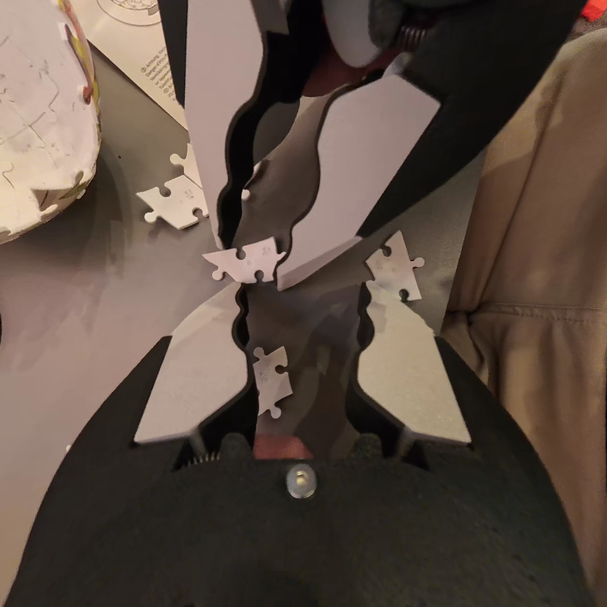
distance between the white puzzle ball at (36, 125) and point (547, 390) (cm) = 32.6
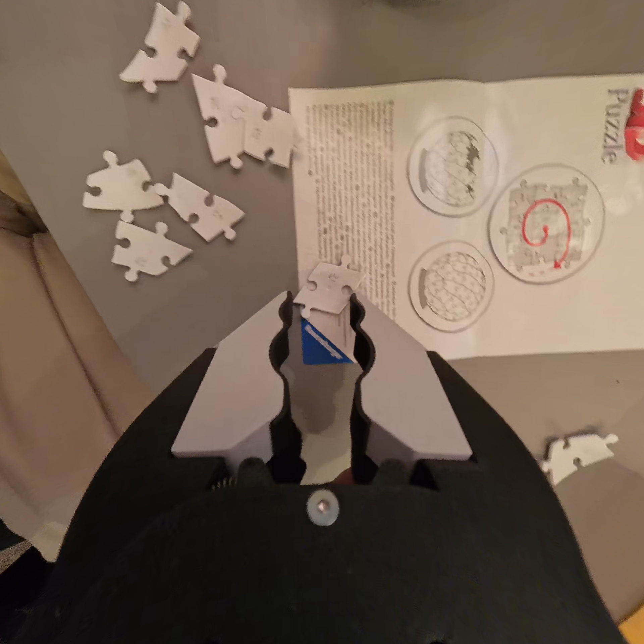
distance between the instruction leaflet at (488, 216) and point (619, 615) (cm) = 28.3
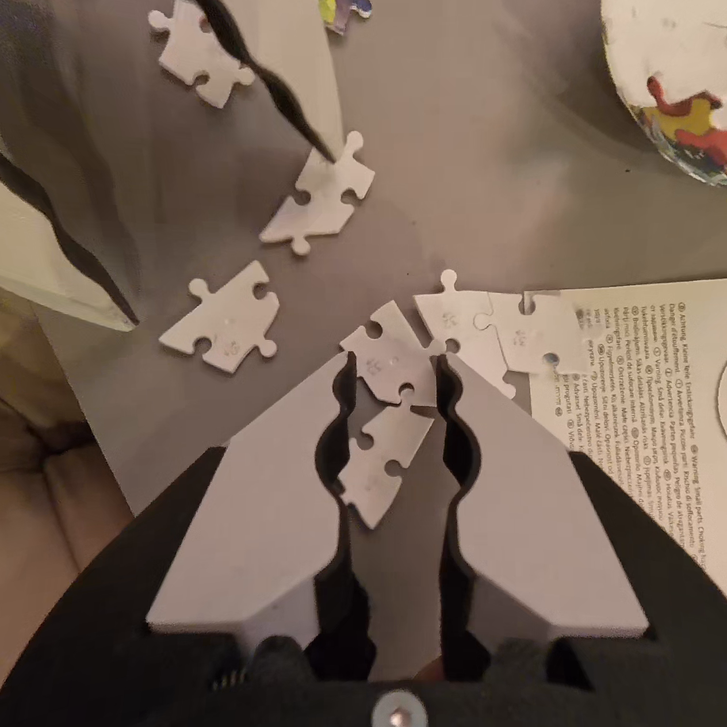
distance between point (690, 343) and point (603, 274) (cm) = 3.8
